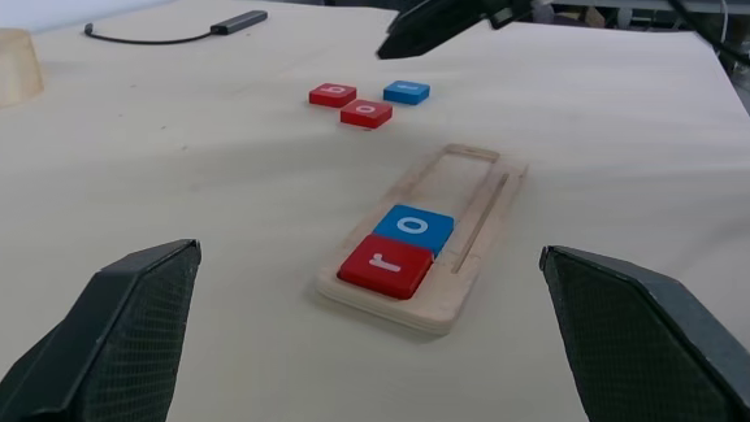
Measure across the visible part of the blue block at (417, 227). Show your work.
Physical size ≈ 3.4 cm
Edge pixels: (386, 215), (447, 238)
Size in the image = √((447 - 386)² + (238 - 215)²) = 65 px
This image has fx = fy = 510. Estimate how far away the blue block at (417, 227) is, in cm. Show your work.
Depth = focal length · physical size / size in the image = 510 · 3.4 / 65 = 26.7 cm
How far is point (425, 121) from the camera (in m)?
0.42
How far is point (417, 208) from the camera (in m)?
0.27
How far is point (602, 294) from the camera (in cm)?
8.2
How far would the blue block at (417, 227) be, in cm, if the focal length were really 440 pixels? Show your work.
Depth = focal length · physical size / size in the image = 440 · 3.4 / 65 = 23.0 cm
